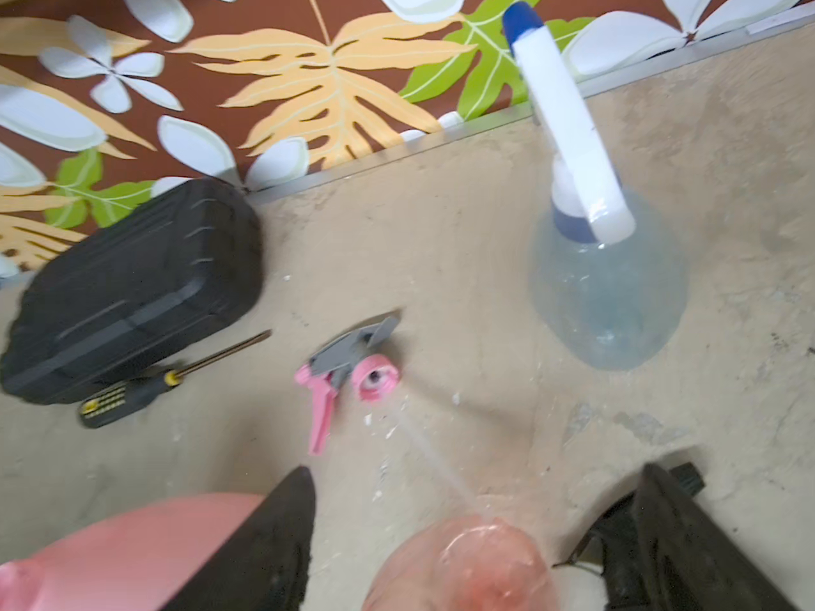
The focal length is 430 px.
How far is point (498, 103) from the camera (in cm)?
44.3
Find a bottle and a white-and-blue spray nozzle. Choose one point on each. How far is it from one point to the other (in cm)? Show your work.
Bottle: pixel (612, 228), depth ~ 15.0 cm
White-and-blue spray nozzle: pixel (587, 188), depth ~ 15.0 cm
Difference across the image ~ 1.6 cm
Depth difference = 15.0 - 15.0 = 0.0 cm
Distance = sqrt(difference across the image**2 + depth difference**2) = sqrt(1.6**2 + 0.0**2) = 1.6 cm
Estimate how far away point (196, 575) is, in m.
0.065
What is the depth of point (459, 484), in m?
0.282
